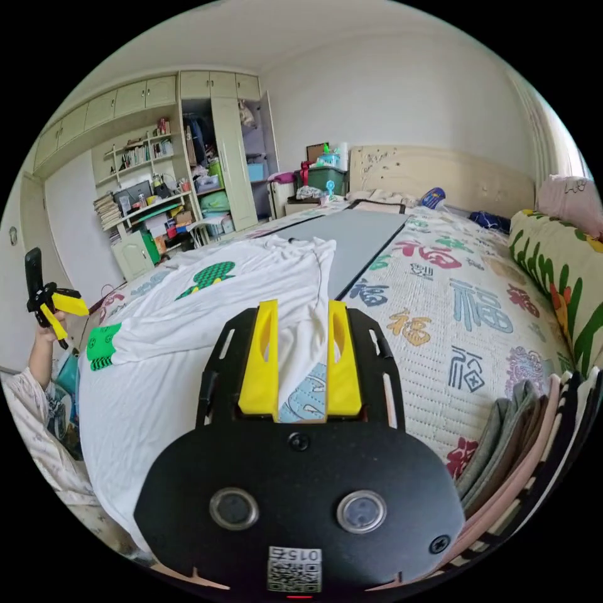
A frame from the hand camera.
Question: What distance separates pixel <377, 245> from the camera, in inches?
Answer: Around 26.1 inches.

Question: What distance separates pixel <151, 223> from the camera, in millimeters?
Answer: Somewhere near 2290 millimeters.

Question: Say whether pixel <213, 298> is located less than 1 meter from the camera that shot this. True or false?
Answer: true

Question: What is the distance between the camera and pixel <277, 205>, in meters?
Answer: Somewhere near 2.857 meters.

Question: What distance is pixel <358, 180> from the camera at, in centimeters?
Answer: The camera is 223.1 centimeters from pixel <358, 180>.

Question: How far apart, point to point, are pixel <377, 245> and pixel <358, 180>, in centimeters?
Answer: Straight line: 236.5 centimeters.

